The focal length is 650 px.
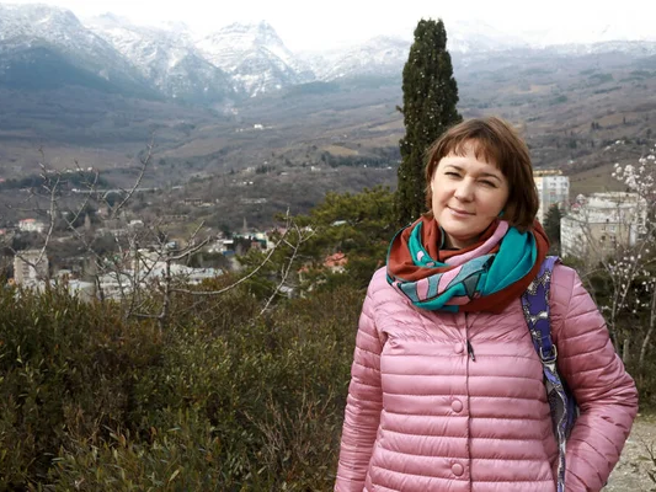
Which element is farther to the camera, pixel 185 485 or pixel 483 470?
pixel 185 485

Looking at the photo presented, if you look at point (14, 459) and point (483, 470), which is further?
point (14, 459)

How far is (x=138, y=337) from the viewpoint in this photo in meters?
3.77

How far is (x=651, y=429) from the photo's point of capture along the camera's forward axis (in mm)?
6818

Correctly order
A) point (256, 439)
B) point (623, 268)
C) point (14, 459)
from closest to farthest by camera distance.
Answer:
point (14, 459) < point (256, 439) < point (623, 268)

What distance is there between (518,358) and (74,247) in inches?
230

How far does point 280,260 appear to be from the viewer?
16.5m

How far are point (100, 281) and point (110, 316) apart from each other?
1354 millimetres

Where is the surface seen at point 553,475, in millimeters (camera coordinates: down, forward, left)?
(519, 1464, -510)

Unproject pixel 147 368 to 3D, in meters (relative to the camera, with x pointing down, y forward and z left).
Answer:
(0.69, 3.69, 1.03)

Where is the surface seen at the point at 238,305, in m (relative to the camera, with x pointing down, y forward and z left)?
(0.63, 6.89, 0.95)

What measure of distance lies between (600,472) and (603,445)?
0.06 meters

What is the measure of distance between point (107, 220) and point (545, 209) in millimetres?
34557

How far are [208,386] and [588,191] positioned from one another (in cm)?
5999

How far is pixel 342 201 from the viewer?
61.2 feet

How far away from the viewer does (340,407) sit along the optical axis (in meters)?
4.15

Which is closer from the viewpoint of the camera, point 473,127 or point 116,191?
point 473,127

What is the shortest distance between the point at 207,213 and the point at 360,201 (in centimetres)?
1447

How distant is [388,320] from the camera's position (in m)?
1.63

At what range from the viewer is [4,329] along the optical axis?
11.4ft

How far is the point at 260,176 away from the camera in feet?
234

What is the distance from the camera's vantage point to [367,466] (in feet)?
5.68

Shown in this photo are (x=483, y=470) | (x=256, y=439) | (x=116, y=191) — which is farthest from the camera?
(x=116, y=191)
